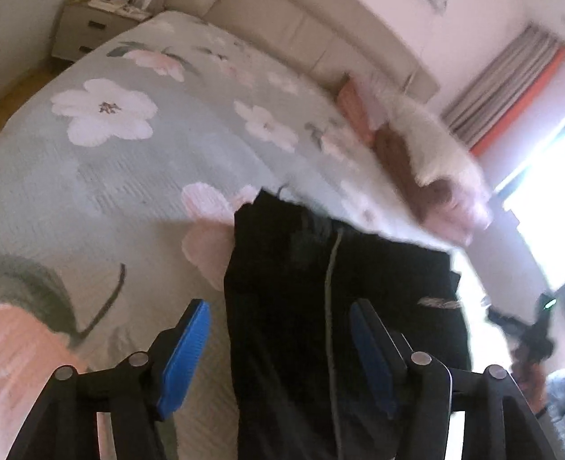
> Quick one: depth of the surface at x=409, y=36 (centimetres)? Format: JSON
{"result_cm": 141.4}
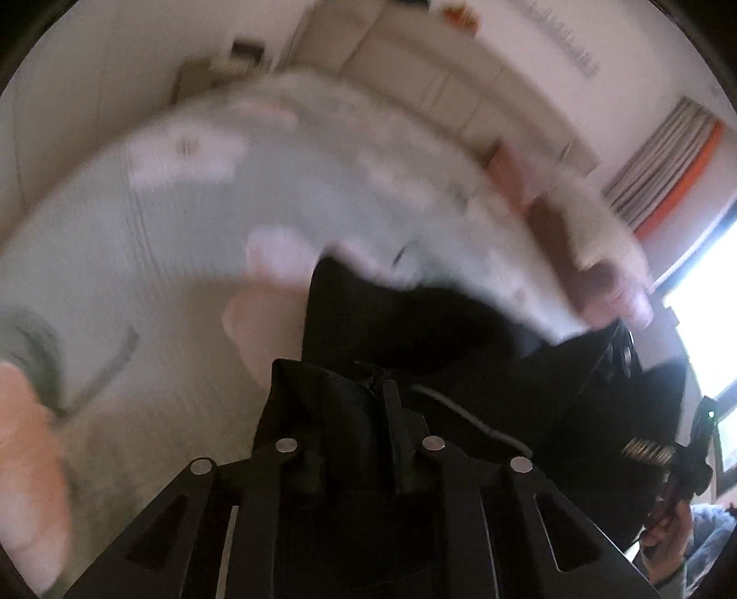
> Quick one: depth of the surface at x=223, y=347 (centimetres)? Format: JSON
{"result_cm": 18.2}
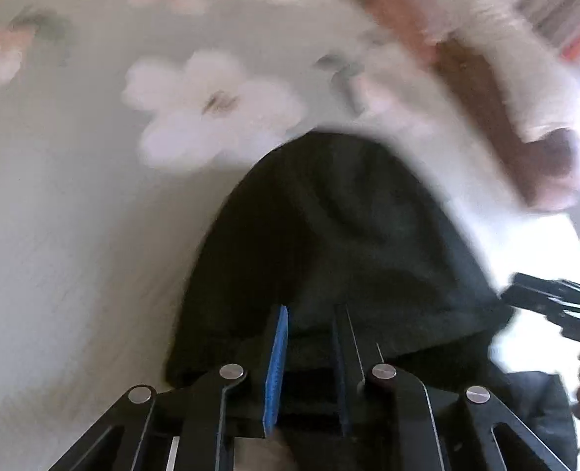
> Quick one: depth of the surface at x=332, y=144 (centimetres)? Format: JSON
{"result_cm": 20.2}
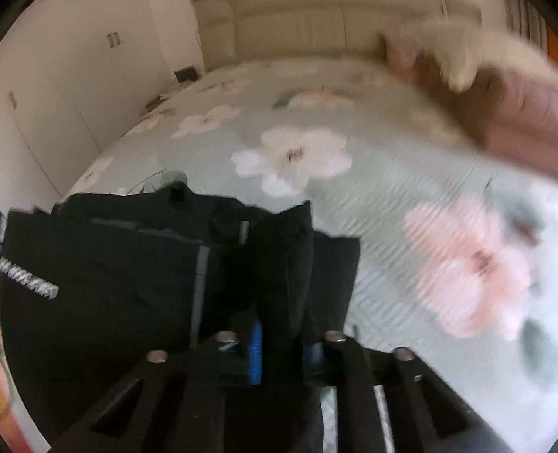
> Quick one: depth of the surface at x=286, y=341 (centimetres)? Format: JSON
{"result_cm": 9.3}
